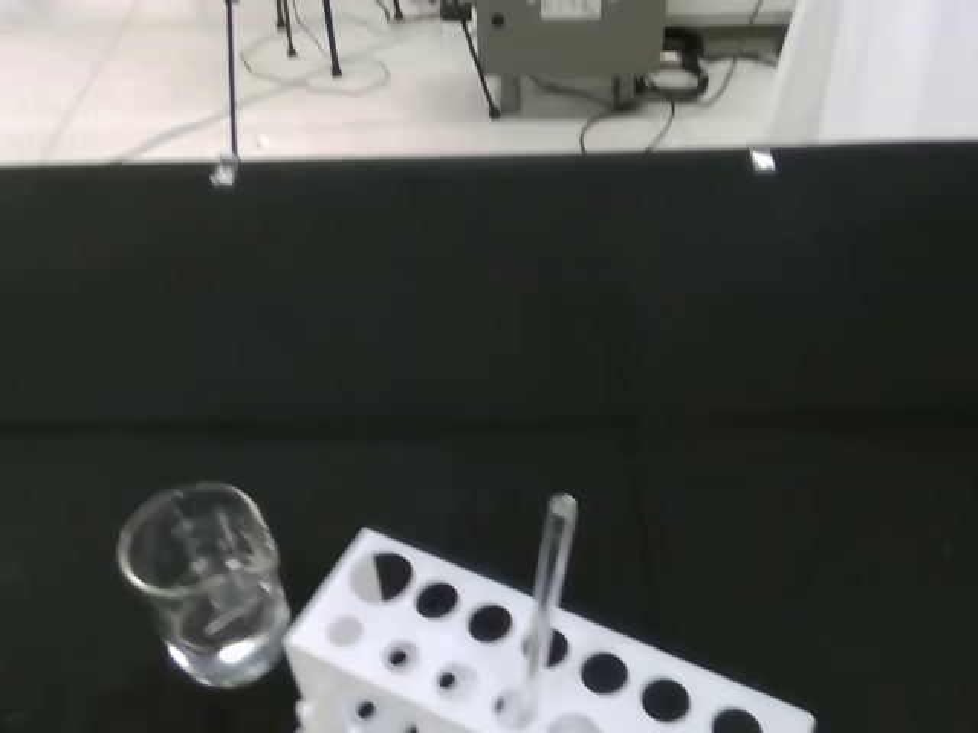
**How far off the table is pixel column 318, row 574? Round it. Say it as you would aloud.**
zero centimetres

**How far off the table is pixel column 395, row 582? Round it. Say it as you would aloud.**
seven centimetres

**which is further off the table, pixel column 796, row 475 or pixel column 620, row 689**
pixel column 620, row 689

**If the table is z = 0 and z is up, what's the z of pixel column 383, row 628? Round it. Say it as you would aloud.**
nine centimetres

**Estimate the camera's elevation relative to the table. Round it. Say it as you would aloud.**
forty-eight centimetres

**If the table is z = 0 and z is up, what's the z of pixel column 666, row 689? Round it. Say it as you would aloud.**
eight centimetres

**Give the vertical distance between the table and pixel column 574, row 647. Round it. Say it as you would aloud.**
nine centimetres

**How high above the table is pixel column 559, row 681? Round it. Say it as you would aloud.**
nine centimetres

